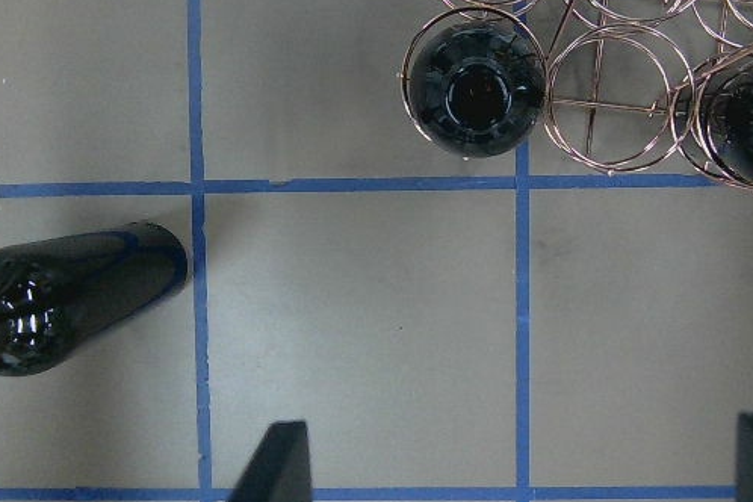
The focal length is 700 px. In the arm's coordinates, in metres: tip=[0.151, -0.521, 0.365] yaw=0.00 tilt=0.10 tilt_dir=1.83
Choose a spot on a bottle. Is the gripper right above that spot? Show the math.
Bottle: pixel (50, 294)
Where the gripper would land: (497, 253)
Error right in the picture ≈ -0.241 m
Error up in the picture ≈ -0.002 m
Picture right, in the arm's axes = (cos(yaw), sin(yaw)) = (cos(0.00), sin(0.00)) = (1.000, 0.000)
Picture up, in the arm's axes = (-sin(yaw), cos(yaw)) = (0.000, 1.000)
Move = error right × picture right + error up × picture up = -0.241 × (1.000, 0.000) + (-0.002) × (0.000, 1.000) = (-0.241, -0.002) m
Target = tip + move = (0.151, -0.521) + (-0.241, -0.002) = (-0.090, -0.523) m
Distance to move = √((-0.241)² + (-0.002)²) = 0.241 m
Lined up (within 0.02 m)? 0.241 ≥ 0.02, so no
